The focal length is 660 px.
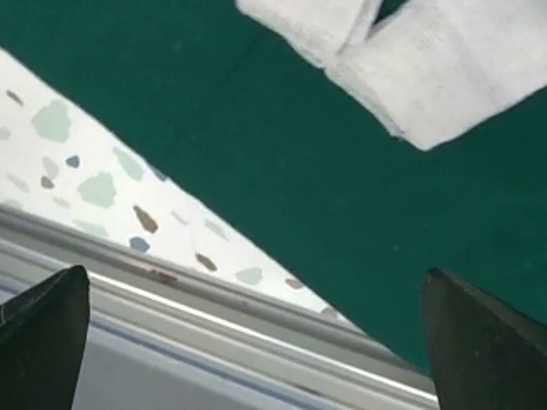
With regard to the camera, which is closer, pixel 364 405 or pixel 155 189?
pixel 155 189

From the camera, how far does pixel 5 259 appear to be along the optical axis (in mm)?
447

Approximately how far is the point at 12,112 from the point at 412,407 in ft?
0.871

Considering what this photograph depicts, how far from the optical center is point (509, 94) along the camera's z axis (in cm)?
20.4

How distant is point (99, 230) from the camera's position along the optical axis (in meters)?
0.372

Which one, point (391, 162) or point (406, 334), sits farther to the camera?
point (406, 334)

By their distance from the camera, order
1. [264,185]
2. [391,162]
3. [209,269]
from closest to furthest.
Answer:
[391,162], [264,185], [209,269]

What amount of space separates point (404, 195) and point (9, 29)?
0.595 feet

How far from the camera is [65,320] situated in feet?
0.413

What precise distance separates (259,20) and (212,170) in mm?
89

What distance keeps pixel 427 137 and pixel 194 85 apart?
0.304 ft

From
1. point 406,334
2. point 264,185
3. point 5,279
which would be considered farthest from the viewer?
point 5,279

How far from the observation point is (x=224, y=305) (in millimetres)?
373

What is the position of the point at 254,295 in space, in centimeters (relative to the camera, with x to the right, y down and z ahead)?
(-1.0, 4.9, 35.3)

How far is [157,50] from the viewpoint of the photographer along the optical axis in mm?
253

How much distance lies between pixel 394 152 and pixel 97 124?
143 mm

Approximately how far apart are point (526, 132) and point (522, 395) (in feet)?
0.450

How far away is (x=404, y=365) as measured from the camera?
34.3cm

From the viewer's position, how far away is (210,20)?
0.763 feet

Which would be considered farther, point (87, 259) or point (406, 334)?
point (87, 259)

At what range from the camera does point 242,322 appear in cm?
37.5

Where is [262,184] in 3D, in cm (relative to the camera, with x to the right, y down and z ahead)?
(-0.5, -0.9, 28.2)

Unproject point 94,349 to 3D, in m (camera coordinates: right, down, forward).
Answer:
(-0.134, 0.108, 0.488)
